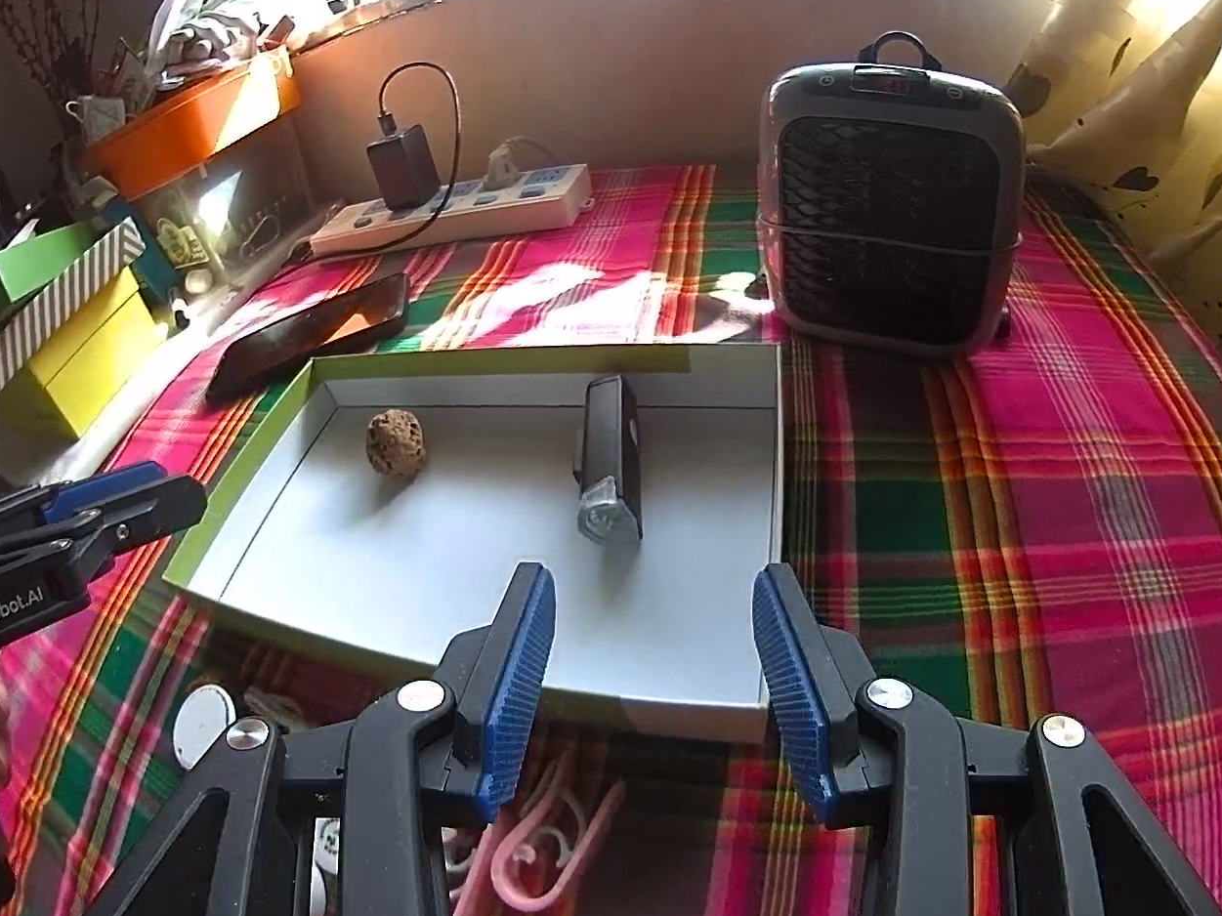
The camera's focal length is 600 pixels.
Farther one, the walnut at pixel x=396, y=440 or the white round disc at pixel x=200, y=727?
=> the walnut
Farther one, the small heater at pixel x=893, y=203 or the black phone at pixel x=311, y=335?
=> the black phone
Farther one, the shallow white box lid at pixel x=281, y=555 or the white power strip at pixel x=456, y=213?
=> the white power strip
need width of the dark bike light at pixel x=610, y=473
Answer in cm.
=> 2.3 cm
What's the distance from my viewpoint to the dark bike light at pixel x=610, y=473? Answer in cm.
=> 21.0 cm
